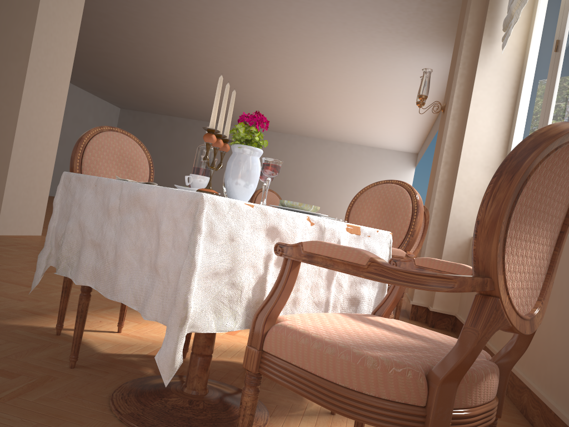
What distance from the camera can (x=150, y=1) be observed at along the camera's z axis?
8.66 m

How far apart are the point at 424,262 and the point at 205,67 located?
38.3ft

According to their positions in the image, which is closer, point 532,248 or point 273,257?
point 532,248

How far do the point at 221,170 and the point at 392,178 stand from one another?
262 inches

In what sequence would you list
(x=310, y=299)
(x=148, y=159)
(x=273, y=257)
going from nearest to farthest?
(x=273, y=257)
(x=310, y=299)
(x=148, y=159)

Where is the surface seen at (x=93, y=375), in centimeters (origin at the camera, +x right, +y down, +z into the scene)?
(-67, 54, 172)

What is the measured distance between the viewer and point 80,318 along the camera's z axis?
1.73 m

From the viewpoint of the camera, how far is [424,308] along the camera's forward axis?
14.0ft

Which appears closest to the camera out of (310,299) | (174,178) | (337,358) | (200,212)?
(337,358)

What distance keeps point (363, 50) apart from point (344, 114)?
521 centimetres

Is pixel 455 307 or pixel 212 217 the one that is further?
pixel 455 307

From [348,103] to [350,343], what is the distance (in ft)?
41.3

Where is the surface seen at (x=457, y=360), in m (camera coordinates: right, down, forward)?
(0.31, 0.25, 0.88)

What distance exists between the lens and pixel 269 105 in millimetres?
15014

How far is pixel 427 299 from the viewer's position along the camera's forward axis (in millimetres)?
4266

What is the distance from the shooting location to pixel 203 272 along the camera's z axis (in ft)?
3.54

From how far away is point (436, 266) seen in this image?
1332 mm

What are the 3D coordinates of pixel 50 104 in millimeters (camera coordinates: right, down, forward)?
(-2469, -1214, 5195)

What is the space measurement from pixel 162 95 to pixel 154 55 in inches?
180

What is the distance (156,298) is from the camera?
1121 mm

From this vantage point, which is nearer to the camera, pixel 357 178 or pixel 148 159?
pixel 148 159

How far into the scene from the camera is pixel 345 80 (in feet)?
36.3

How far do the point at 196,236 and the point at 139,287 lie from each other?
0.79ft
